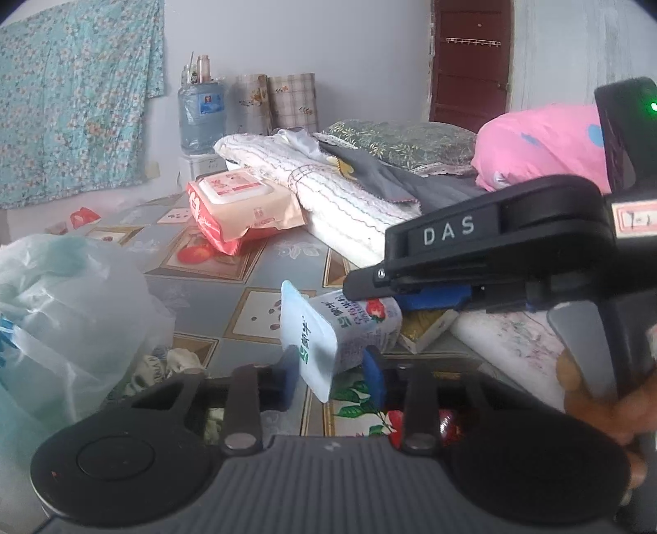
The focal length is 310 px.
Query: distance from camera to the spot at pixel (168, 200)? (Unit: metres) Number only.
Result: 0.491
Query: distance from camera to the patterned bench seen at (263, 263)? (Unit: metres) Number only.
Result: 0.319
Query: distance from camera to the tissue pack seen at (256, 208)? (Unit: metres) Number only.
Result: 0.346
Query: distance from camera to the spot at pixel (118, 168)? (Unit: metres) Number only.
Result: 1.321
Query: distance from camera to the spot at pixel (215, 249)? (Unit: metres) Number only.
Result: 0.347
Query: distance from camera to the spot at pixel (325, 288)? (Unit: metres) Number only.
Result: 0.283
